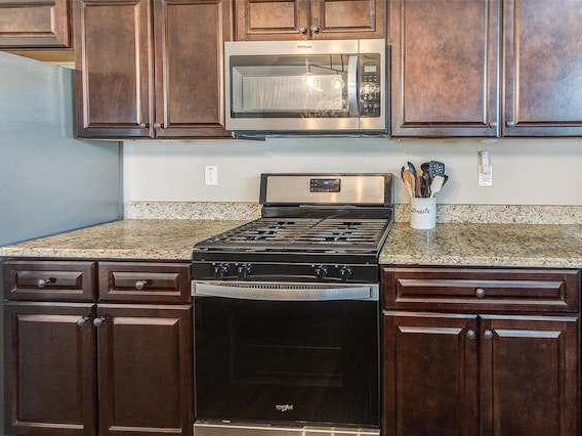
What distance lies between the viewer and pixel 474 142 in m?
2.55

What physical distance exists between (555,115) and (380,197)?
0.78 metres

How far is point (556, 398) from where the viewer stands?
182cm

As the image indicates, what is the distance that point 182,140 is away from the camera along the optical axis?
102 inches

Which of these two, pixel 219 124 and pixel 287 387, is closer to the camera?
pixel 287 387

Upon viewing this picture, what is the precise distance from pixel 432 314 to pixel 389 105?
872 millimetres

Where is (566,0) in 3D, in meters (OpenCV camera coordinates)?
(1.05, -0.83, 2.14)

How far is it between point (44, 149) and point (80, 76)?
0.37m

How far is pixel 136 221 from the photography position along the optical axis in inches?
107

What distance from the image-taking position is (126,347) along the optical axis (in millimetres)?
1959

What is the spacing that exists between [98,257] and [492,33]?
1.72 metres

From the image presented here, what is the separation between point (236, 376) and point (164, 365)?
0.85 ft

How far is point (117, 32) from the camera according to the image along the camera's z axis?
7.66 ft

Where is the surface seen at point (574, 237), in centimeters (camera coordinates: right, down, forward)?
(109, 8, 216)

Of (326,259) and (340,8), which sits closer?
(326,259)

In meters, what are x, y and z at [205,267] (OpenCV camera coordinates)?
(-0.30, 0.17, 1.91)

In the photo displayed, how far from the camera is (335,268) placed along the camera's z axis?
72.7 inches

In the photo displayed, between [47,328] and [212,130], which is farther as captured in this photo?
[212,130]

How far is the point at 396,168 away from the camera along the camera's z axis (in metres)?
2.60

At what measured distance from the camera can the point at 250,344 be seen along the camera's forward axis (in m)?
1.91

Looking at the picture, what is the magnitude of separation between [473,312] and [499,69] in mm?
986
